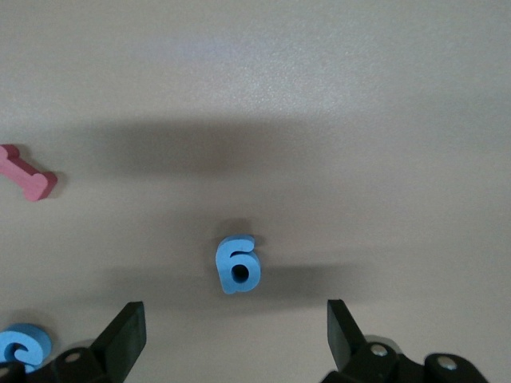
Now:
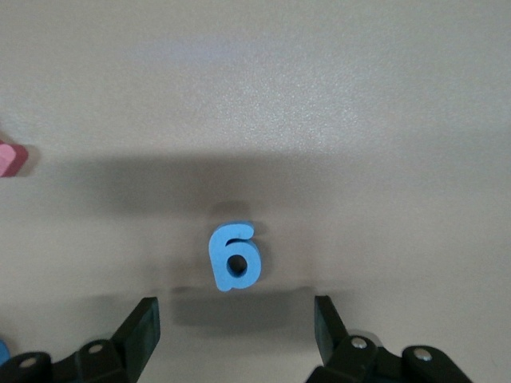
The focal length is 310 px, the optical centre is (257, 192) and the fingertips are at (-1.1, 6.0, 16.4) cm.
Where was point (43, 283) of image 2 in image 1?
[75, 284]
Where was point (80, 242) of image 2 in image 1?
[104, 251]
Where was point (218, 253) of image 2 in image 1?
[223, 263]
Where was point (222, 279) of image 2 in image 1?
[227, 284]
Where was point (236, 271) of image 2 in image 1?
[239, 278]
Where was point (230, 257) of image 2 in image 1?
[234, 266]
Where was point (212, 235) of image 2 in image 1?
[218, 248]
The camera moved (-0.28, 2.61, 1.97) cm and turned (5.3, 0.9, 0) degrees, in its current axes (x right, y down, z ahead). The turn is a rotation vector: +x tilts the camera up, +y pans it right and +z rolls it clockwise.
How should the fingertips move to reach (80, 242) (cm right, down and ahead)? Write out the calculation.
Same point in image 1: (104, 251)
Lens distortion: small
With the camera's turn undone = (104, 251) rotated by (-5.3, -0.9, 0) degrees = (94, 282)
Parallax in y = 282 - 242 = 40 px
Pixels from centre = 282 - 192 = 90 px
Depth = (focal length × move down - pixels from centre × move ahead) / parallax = (310 × 2.61 - 90 × 1.97) / 40 = (809.1 - 177.3) / 40 = 631.8 / 40 = 15.8 cm
Right of the camera = (x - centre x) × depth / focal length = (80 - 257) × 15.8 / 310 = -9.0 cm
Down from the camera = (y - centre y) × depth / focal length = (242 - 192) × 15.8 / 310 = 2.5 cm
Offset = (right, down, depth) - fingertips = (-9.0, 2.5, 15.8) - (-1.1, 6.0, 16.4) = (-7.9, -3.5, -0.6) cm
Between the fingers? no
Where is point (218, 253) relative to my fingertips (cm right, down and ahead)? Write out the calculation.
Same point in image 1: (223, 263)
Lens distortion: small
With the camera's turn undone = (223, 263) rotated by (-5.3, -0.9, 0) degrees = (217, 294)
Parallax in y = 294 - 253 = 41 px
Pixels from centre = 294 - 192 = 102 px
Depth = (focal length × move down - pixels from centre × move ahead) / parallax = (310 × 2.61 - 102 × 1.97) / 41 = (809.1 - 200.94) / 41 = 608.16 / 41 = 14.8 cm
Right of the camera = (x - centre x) × depth / focal length = (218 - 257) × 14.8 / 310 = -1.9 cm
Down from the camera = (y - centre y) × depth / focal length = (253 - 192) × 14.8 / 310 = 2.9 cm
Offset = (right, down, depth) - fingertips = (-1.9, 2.9, 14.8) - (-1.1, 6.0, 16.4) = (-0.8, -3.1, -1.6) cm
Between the fingers? no
